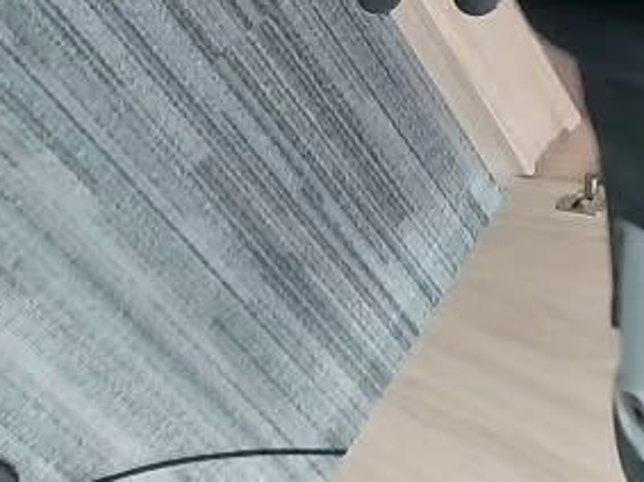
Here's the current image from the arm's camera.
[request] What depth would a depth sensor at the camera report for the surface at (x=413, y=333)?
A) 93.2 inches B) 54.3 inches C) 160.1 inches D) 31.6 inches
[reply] D) 31.6 inches
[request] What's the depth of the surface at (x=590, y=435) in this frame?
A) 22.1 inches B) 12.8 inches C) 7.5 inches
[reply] A) 22.1 inches
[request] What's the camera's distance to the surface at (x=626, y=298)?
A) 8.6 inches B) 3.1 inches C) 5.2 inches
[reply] B) 3.1 inches
